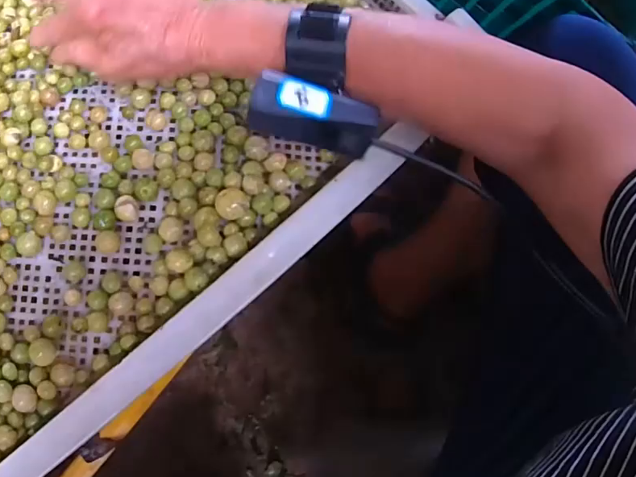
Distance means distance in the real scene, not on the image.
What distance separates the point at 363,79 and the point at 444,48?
52mm

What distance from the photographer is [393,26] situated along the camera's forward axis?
272 mm

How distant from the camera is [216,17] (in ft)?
0.951

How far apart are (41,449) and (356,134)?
270 millimetres

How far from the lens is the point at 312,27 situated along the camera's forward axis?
27.1 cm

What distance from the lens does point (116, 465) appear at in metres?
0.570

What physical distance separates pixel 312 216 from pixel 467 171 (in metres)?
0.208

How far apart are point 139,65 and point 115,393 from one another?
0.690 ft

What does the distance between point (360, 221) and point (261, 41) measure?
43.0 cm

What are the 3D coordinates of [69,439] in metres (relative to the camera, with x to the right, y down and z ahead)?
(-0.150, 0.127, 0.263)

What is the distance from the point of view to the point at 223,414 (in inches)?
24.65

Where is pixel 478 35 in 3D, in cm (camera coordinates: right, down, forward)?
(9.9, -11.6, 26.3)

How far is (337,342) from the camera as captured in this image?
26.82 inches

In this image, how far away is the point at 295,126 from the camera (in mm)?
265

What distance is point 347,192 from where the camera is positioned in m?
0.344

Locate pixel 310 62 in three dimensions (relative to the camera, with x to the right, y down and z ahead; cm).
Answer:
(-0.1, -10.2, 27.8)

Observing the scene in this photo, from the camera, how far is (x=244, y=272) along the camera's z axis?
317 millimetres
